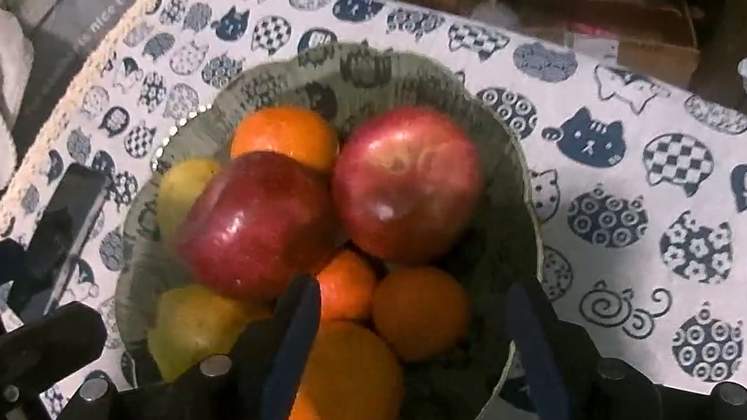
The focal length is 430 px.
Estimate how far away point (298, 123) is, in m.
0.224
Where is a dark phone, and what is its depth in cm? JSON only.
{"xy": [72, 212], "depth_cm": 29.5}
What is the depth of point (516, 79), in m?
0.250
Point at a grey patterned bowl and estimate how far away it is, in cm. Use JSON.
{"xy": [347, 83], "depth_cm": 28.3}
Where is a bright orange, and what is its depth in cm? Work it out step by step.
Location: (421, 310)
Edges: (373, 314), (470, 314)
Apparent size = 470 − 373 = 97 px
True size ≈ 4.3 cm
Depth = focal length × true size / apparent size = 430 × 4.3 / 97 = 19.1 cm
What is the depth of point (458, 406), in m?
0.187
